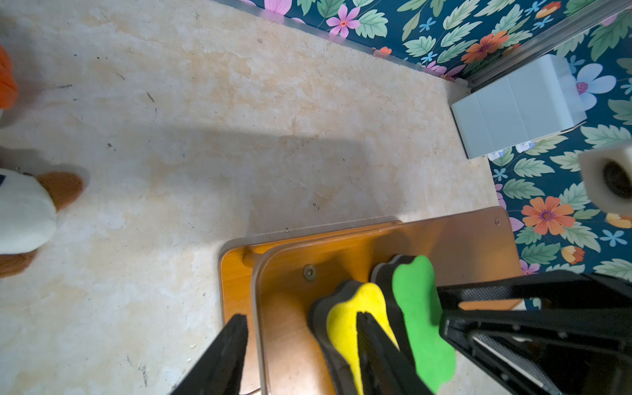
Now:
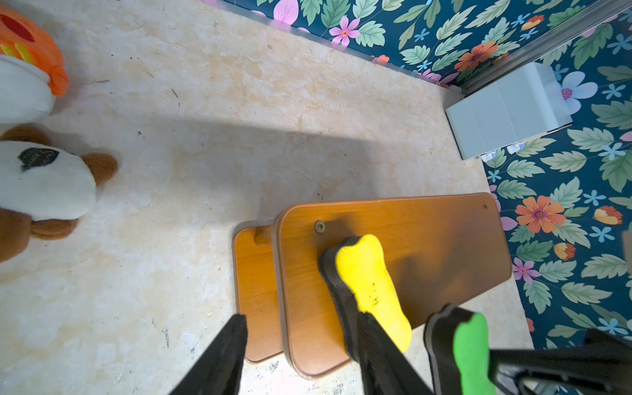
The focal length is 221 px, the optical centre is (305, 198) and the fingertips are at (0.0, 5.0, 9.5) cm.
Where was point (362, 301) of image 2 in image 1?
[358, 376]
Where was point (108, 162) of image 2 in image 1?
[70, 183]
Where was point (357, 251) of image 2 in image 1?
[354, 308]
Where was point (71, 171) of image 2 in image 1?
[22, 198]
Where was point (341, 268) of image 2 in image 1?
[334, 334]
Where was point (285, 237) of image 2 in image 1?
[267, 290]
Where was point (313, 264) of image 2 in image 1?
[301, 319]
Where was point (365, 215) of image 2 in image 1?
[364, 250]
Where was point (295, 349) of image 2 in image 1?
out of view
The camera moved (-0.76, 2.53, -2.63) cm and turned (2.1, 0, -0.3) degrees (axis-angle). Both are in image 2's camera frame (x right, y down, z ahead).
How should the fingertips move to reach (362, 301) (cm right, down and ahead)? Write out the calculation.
In image 1: (358, 376)
Lens distortion: small
With the camera's turn undone = (358, 376) rotated by (-2.1, 0, 0.3) degrees = (359, 390)
Disparity in y = 390 − 301 = 89 px
Pixels from centre = 390 − 198 = 192 px
Depth = (focal length × move down − pixels from centre × move ahead) ÷ disparity = (221 × 2.53 − 192 × (-2.63)) ÷ 89 = (559.13 − (-504.96)) ÷ 89 = 1064.09 ÷ 89 = 12.0 cm
Right of the camera ≈ 3.1 cm
Down from the camera ≈ 5.2 cm
Offset = (right, down, depth) − fingertips = (3.1, 5.2, 12.0) − (0.0, 5.0, 9.5) = (3.1, 0.2, 2.5) cm
Between the fingers? no
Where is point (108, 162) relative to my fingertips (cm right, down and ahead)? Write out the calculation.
In image 1: (70, 183)
Lens distortion: small
With the camera's turn undone = (70, 183) rotated by (-2.1, 0, 0.3) degrees = (71, 190)
Disparity in x = 71 − 108 = -37 px
Pixels from centre = 71 − 305 = -234 px
Depth = (focal length × move right − pixels from centre × move ahead) ÷ disparity = (221 × (-0.76) − (-234) × (-2.63)) ÷ (-37) = (-167.96 − 615.42) ÷ (-37) = -783.38 ÷ (-37) = 21.2 cm
Right of the camera ≈ -19.0 cm
Down from the camera ≈ -3.3 cm
Offset = (right, down, depth) − fingertips = (-19.0, -3.3, 21.2) − (0.0, 5.0, 9.5) = (-19.0, -8.3, 11.7) cm
Between the fingers? no
